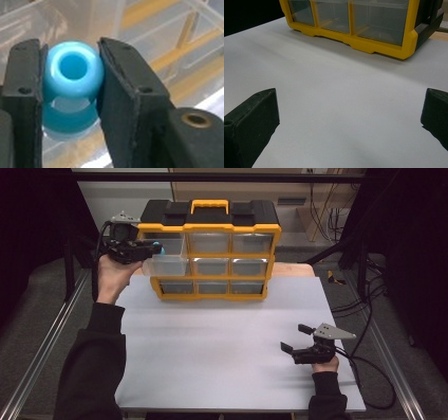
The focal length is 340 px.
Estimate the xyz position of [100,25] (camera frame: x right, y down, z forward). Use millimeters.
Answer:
(-6, -29, 170)

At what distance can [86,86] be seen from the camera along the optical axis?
3.68 inches

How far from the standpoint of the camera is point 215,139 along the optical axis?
7.1 centimetres

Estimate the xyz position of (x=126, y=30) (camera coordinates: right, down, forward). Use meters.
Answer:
(0.007, -0.028, 0.181)

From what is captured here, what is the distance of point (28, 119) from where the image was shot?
7.5cm

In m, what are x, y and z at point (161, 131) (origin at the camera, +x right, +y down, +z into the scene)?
(0.010, 0.010, 0.079)

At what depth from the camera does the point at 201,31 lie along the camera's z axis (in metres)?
0.14

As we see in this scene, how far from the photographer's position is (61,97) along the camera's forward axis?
0.09m

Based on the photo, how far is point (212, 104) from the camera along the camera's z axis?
0.11 m

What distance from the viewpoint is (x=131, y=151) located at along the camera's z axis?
0.08 meters

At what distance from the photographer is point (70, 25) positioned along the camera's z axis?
0.15 m

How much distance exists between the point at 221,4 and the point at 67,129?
28.5 cm

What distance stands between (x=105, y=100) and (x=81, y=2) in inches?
2.67

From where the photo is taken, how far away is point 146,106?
7.8 centimetres

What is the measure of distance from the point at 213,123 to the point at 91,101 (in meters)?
0.03

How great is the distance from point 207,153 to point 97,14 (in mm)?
108
